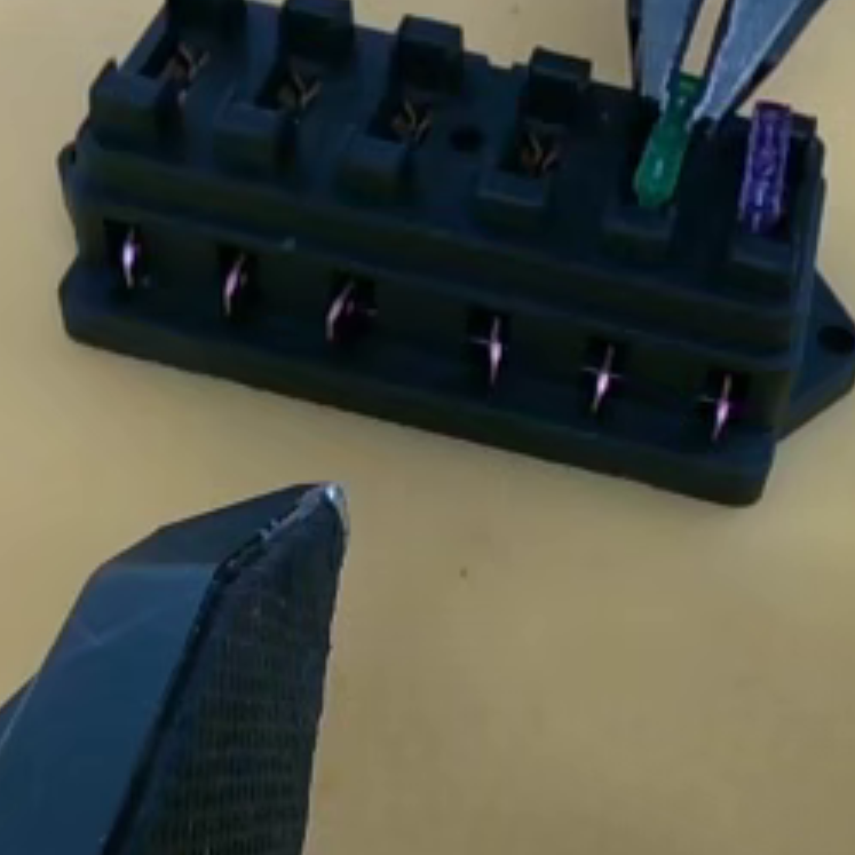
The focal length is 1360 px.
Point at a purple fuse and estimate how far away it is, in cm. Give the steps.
Pixel: (770, 118)
Edges: (757, 232), (773, 106)
Span in the image = sqrt((773 - 757)^2 + (232 - 106)^2) = 127 px
Real span: about 1.6 cm
Distance = focal length * real span / span in the image = 1360 * 1.6 / 127 = 17.1 cm
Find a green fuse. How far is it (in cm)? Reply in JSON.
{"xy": [664, 149], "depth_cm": 16.5}
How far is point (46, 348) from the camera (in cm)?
18.6
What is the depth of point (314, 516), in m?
0.094
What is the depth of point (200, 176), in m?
0.165
